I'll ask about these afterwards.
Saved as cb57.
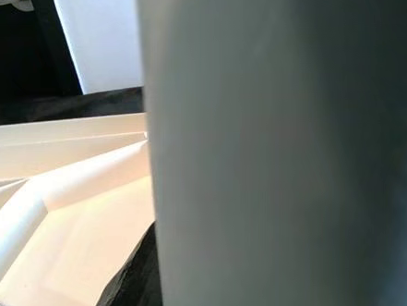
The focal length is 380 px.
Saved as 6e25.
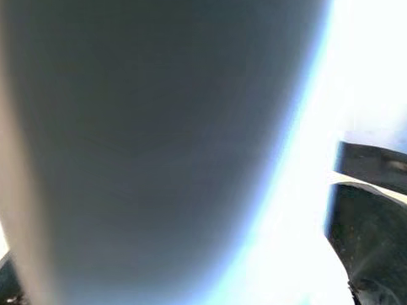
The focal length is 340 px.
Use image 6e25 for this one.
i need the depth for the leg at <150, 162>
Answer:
6.0 centimetres
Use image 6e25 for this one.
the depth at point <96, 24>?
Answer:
6.2 centimetres
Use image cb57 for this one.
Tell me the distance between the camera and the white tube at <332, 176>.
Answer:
4.9 centimetres
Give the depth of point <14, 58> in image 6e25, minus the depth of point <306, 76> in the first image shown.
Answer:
4.3 centimetres
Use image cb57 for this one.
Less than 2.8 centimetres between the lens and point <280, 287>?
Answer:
no
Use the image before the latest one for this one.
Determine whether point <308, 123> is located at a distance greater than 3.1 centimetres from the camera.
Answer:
yes
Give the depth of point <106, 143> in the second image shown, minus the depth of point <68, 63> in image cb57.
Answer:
-57.8 centimetres
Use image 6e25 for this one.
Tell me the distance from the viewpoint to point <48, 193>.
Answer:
8.3 centimetres
